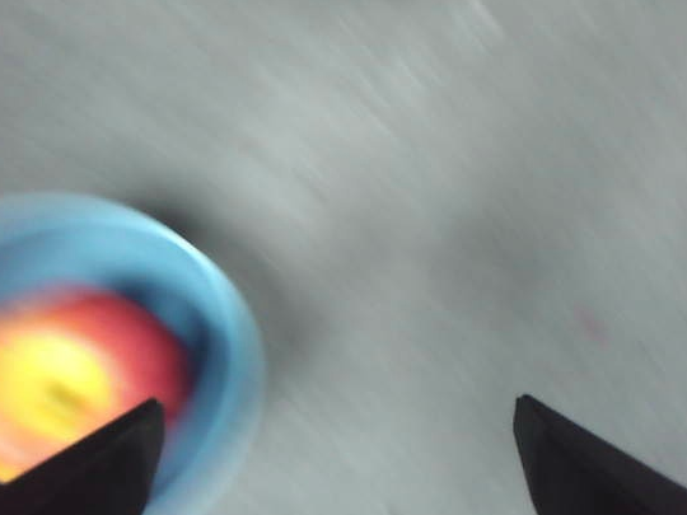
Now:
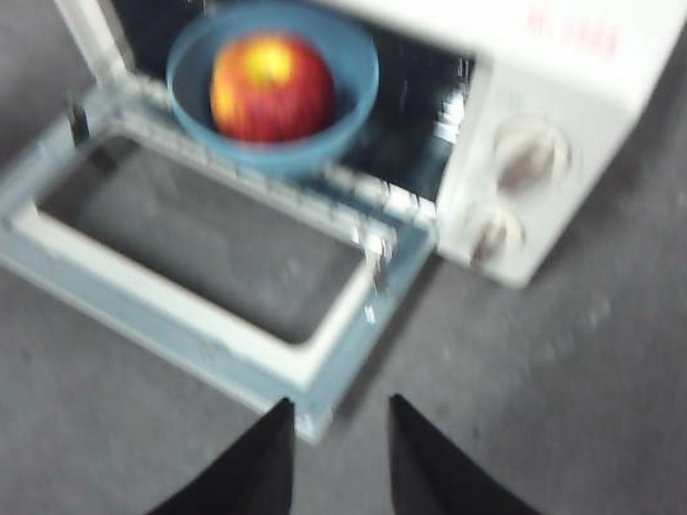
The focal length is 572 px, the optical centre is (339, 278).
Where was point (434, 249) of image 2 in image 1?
out of view
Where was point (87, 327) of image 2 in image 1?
out of view
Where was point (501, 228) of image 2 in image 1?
out of view
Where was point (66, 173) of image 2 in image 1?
out of view
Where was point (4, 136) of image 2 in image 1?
out of view
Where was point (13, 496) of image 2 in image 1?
out of view
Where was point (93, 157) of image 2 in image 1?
out of view
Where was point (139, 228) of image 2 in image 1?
out of view
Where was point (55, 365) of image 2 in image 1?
out of view
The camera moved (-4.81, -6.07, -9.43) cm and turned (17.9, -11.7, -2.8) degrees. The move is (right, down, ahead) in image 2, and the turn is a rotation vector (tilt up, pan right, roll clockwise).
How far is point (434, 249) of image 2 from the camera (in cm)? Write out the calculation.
In image 1: out of view, so can't triangulate
Depth by eye ≈ 43.0 cm
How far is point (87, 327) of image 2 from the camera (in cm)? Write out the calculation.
In image 1: out of view, so can't triangulate
Depth by eye ≈ 39.8 cm
